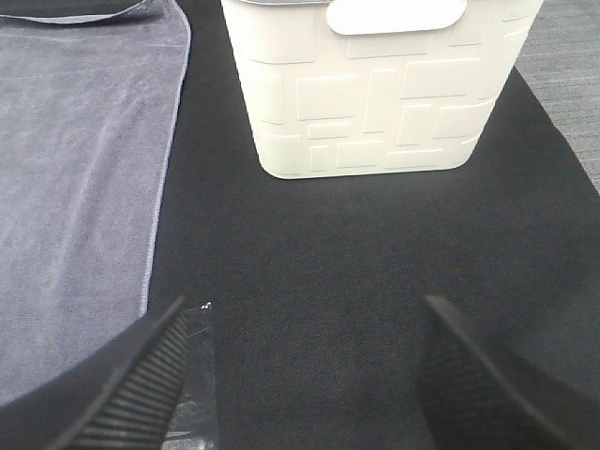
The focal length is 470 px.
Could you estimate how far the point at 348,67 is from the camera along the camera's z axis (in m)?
0.348

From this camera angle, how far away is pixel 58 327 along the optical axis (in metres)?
0.371

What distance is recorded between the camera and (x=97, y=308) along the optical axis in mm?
381

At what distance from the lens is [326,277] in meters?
0.396

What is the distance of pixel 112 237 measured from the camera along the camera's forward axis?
423 mm

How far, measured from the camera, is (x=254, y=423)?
1.074ft

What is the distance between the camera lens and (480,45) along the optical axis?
0.341 meters

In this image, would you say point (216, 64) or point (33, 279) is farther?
point (216, 64)

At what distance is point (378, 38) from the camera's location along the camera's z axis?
329 mm

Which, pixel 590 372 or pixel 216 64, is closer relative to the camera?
pixel 590 372

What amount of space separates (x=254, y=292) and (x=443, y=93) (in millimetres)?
223

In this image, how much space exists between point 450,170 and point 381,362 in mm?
212

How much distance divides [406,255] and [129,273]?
0.238 meters

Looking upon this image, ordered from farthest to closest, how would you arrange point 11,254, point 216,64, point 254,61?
point 216,64
point 11,254
point 254,61

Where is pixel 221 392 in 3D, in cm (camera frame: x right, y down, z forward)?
(-5.7, 13.3, 34.0)

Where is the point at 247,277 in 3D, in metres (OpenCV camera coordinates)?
(-0.045, 0.059, 0.397)

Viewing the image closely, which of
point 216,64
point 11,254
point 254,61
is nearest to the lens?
point 254,61

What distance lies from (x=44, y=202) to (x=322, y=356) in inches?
11.76

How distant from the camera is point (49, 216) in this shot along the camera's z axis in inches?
17.28

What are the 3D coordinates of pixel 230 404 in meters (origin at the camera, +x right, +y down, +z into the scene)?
(-0.050, 0.139, 0.335)

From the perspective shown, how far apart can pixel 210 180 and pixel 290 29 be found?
0.191m

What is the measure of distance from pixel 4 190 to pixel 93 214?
9.8cm
